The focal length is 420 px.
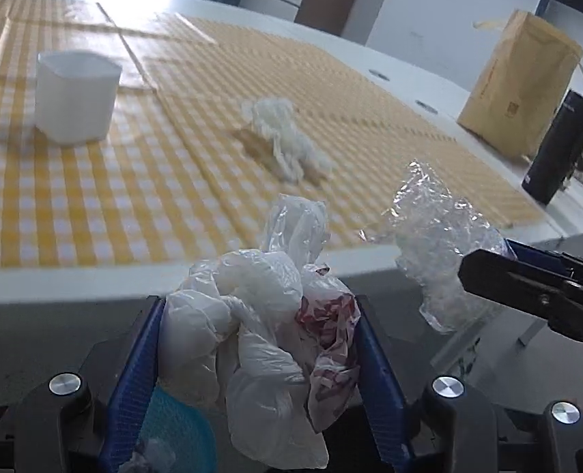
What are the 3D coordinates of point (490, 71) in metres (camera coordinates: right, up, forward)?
(0.483, 0.381, 0.864)

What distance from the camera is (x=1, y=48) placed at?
37.5 cm

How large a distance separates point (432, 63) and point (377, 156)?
2.78 meters

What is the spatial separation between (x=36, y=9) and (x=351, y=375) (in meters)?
0.77

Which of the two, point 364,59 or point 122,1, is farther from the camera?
point 364,59

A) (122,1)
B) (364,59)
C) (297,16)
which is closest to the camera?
(122,1)

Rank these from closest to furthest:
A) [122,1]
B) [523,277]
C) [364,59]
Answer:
[523,277] → [122,1] → [364,59]

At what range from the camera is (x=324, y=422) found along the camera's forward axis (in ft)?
0.34

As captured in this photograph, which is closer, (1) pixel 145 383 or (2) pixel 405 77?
(1) pixel 145 383

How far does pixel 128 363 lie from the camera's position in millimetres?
83

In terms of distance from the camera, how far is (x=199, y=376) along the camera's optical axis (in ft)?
0.34

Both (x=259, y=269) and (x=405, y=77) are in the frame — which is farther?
(x=405, y=77)

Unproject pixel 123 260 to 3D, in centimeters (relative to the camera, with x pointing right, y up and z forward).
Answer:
(-9.3, -1.4, 22.0)

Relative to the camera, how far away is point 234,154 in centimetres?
37.0

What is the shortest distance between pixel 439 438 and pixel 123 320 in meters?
0.18

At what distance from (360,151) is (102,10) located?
0.58m

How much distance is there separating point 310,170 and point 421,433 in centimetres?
34.7

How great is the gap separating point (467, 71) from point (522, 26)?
103.72 inches

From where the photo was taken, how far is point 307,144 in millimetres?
392

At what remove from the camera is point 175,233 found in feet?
0.84

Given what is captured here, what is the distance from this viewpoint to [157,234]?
0.813ft

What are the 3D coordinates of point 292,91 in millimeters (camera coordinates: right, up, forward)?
(4, 219, 609)

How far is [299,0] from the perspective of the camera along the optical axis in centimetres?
242.8
